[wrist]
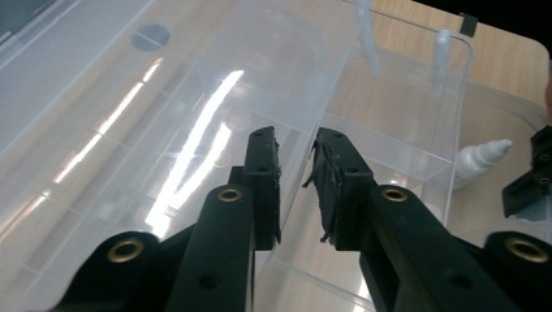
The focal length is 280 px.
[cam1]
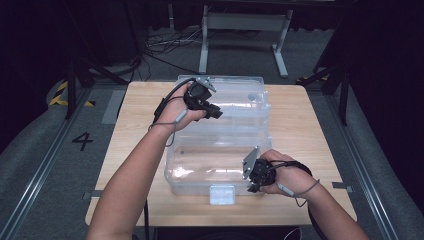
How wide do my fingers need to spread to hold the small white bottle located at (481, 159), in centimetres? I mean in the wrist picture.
about 2.6 cm
